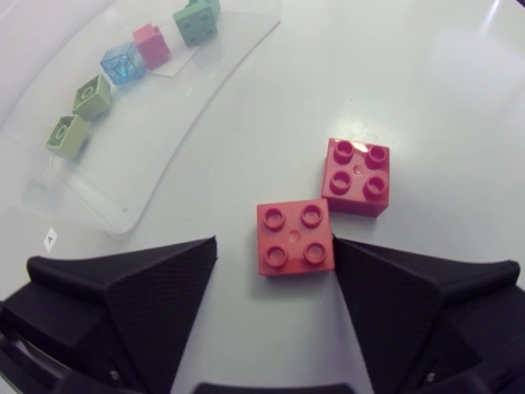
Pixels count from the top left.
Query: Before the grasp: does the red square duplo brick at x=294, y=231 fit within a 2 inches grip aperture? True or false?
Result: true
Query: How far away from the viewer does the lime green brick at x=92, y=97 sit?
Result: 6.0 inches
Query: Who's farther from the camera here, the small blue brick at x=124, y=66 or the red square duplo brick at x=294, y=231?
Result: the small blue brick
